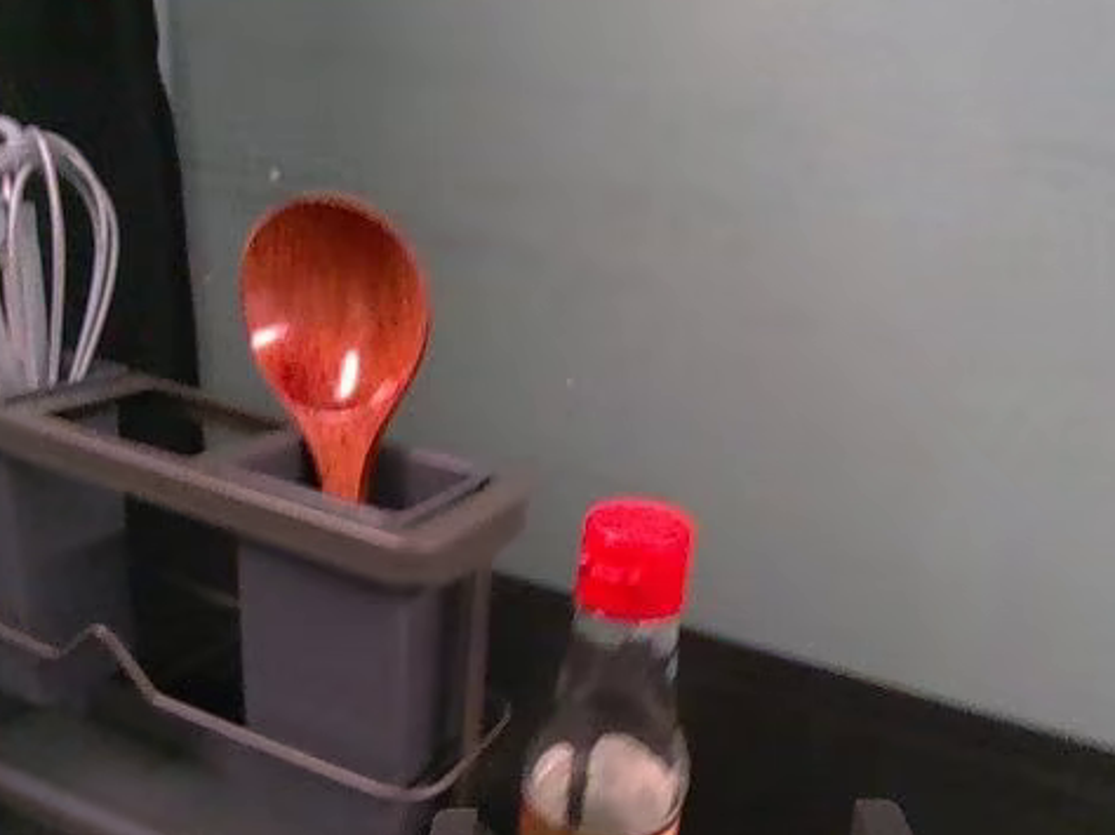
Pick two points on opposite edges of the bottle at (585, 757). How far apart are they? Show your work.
Physical span ~ 4.6 cm
Edge pixels: (528, 748), (688, 775)
Apparent span = sqrt((688 - 528)**2 + (775 - 748)**2) = 162 px
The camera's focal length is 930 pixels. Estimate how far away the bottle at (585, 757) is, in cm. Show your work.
Distance = focal length * physical span / apparent span = 930 * 4.6 / 162 = 26.4 cm
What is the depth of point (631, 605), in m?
0.235
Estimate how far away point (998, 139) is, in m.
0.660
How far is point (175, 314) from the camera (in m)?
0.932
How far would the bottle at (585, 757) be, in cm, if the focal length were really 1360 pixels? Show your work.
Distance = focal length * physical span / apparent span = 1360 * 4.6 / 162 = 38.6 cm
